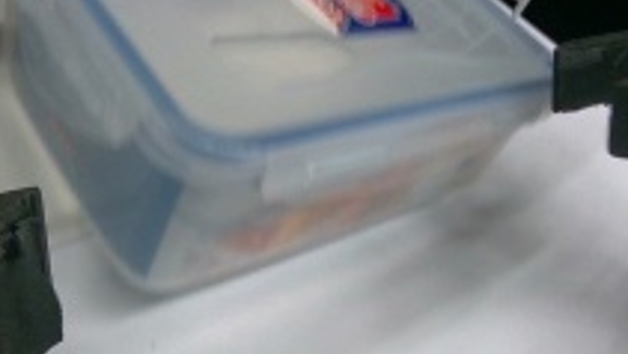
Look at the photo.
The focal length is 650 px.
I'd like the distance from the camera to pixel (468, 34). approximately 244 mm
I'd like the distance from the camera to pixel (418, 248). approximately 282 mm
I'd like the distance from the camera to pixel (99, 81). approximately 170 mm
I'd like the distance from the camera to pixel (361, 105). approximately 185 mm
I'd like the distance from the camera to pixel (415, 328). approximately 247 mm
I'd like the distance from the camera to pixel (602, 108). approximately 477 mm
